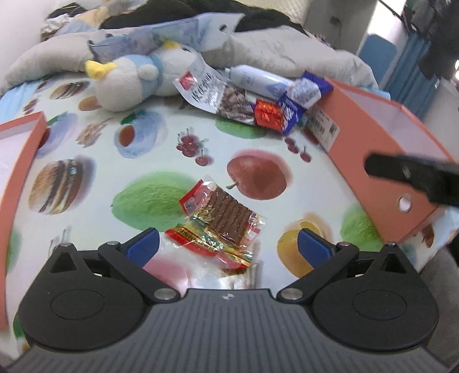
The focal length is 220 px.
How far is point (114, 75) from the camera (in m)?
0.272
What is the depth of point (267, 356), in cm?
3.6
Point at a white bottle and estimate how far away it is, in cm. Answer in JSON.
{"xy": [260, 82], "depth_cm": 44.0}
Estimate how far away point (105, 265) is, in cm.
7.7
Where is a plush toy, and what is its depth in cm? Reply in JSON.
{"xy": [125, 82], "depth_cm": 28.1}
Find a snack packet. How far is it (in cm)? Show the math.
Position in the image: (220, 228)
Opposite edges: (180, 204), (252, 242)
Apparent size = sqrt((252 - 180)^2 + (242 - 204)^2) = 81 px
Physical size ≈ 8.9 cm
Distance from the camera = focal length * physical size / apparent size = 220 * 8.9 / 81 = 24.2 cm
